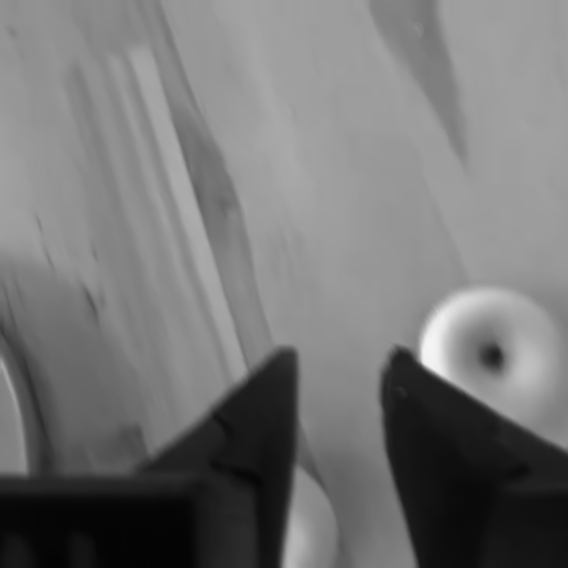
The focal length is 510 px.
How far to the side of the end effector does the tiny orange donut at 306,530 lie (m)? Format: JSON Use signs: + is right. {"right_m": -0.008}
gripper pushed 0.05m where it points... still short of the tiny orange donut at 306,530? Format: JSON {"value": false}
